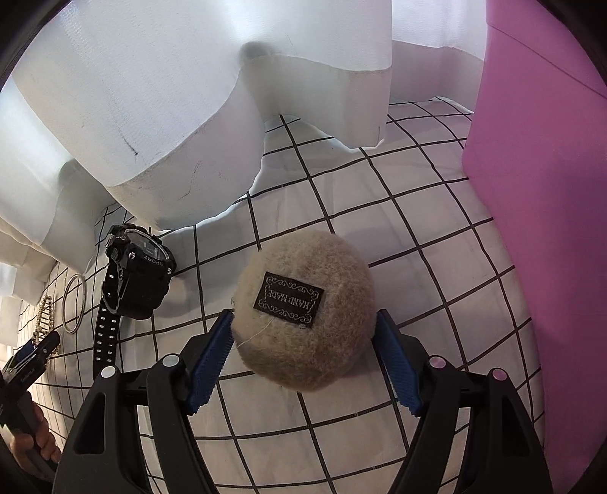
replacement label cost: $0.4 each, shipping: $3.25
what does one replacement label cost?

$0.4

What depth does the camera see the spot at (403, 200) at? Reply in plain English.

Looks like 14.7 cm.

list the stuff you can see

A fuzzy beige ball with a label, a black watch, a thin metal ring, a white curtain, a pink surface, a grid-patterned cloth and gripper fingers.

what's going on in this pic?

A black gripper with blue pads is around a fuzzy beige item on a white grid-patterned cloth, with a black watch off to the left and a white curtain behind.

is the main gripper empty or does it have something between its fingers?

something between its fingers

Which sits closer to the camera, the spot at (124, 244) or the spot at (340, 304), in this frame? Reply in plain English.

The spot at (340, 304), it seems.

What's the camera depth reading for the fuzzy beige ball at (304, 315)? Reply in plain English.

Roughly 8.8 cm from the viewpoint.

